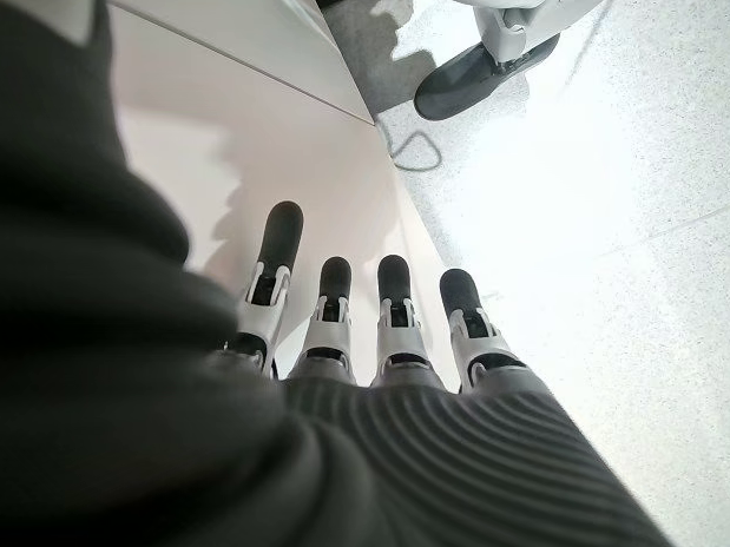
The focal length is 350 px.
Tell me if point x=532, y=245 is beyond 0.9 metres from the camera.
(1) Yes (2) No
(2)
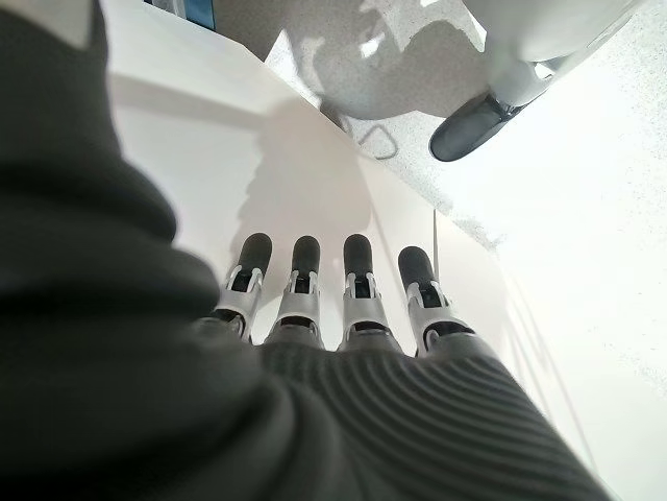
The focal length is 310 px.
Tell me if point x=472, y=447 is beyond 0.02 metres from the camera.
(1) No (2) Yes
(2)
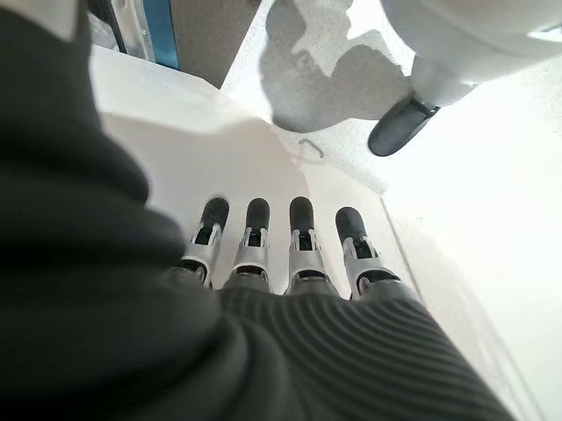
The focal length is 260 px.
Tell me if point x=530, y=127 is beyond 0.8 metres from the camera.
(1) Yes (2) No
(2)
